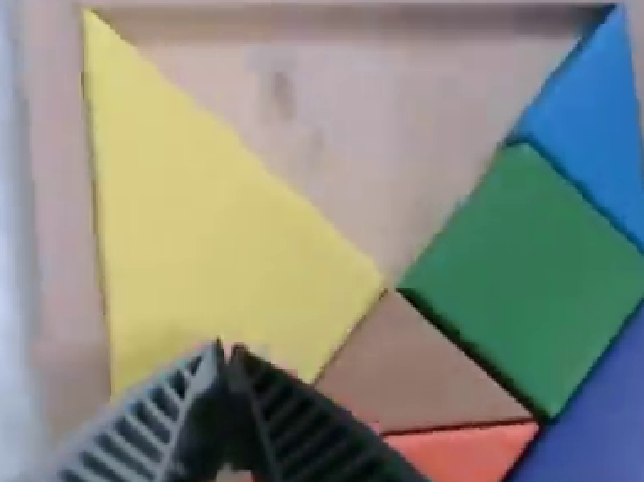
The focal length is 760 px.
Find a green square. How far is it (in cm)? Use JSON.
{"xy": [528, 277], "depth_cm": 13.9}
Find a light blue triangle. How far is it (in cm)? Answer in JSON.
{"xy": [580, 120], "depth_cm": 14.3}
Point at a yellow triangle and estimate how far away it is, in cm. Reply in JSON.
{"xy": [213, 250], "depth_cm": 13.3}
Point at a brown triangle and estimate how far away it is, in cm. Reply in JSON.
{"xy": [397, 373], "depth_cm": 13.5}
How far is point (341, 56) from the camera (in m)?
0.141
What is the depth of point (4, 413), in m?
0.128
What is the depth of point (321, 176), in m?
0.139
